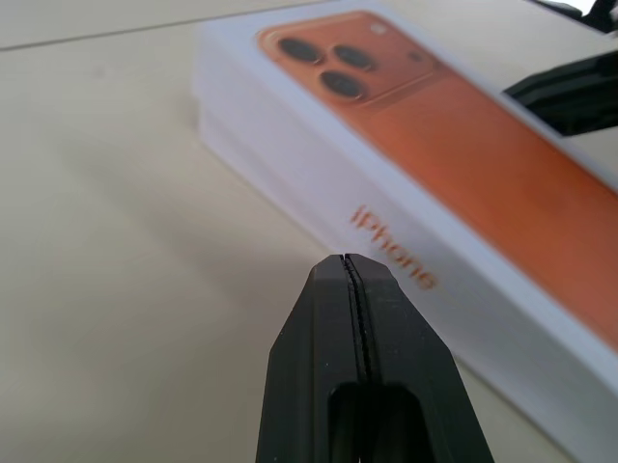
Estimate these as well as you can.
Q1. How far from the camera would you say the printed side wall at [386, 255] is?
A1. 4.5 inches

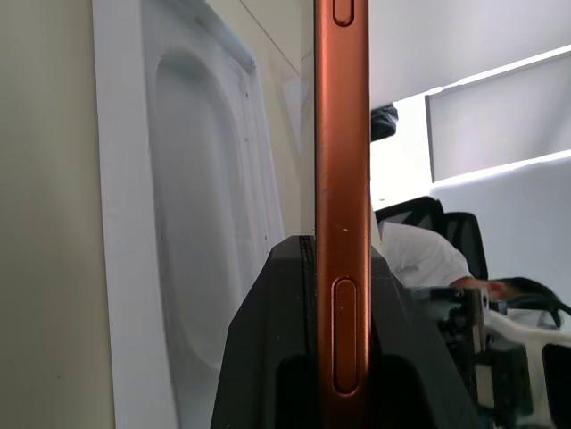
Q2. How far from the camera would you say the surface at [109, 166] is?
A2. 4.2 inches

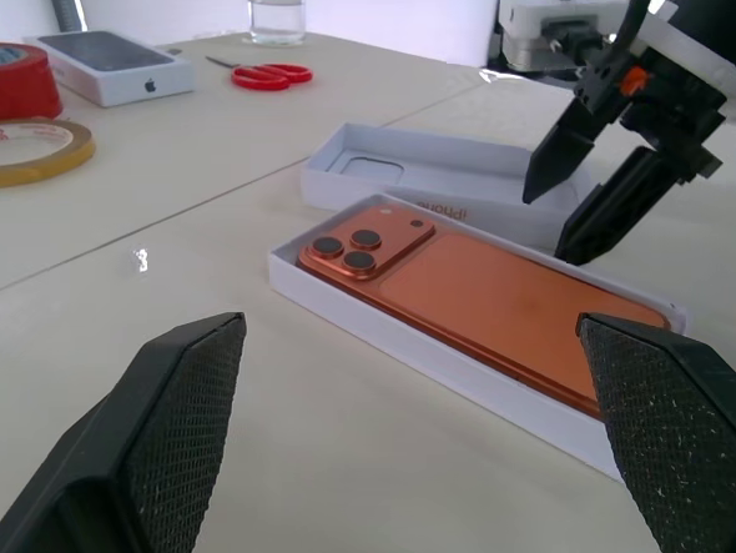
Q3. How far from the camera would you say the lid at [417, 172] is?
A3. 14.1 inches

